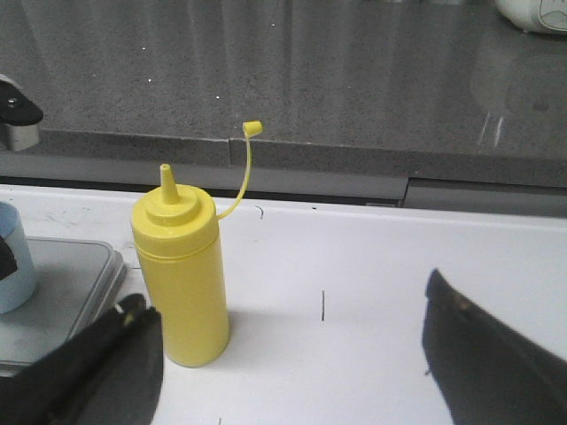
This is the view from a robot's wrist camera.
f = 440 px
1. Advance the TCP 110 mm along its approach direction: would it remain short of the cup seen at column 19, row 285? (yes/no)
Yes
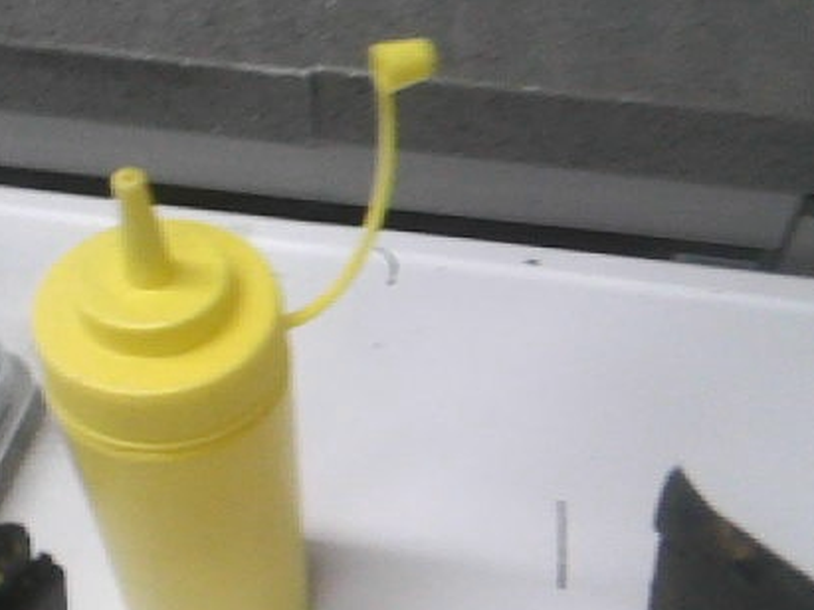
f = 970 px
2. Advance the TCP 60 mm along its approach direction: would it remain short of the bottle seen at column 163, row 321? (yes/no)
Yes
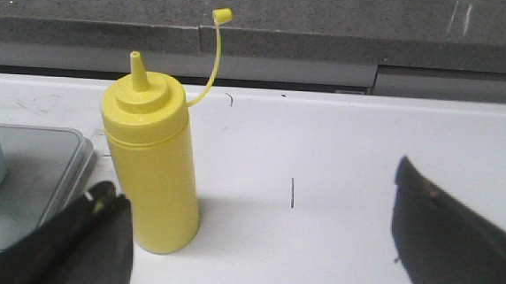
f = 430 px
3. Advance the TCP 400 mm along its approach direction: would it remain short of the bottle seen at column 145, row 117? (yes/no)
No
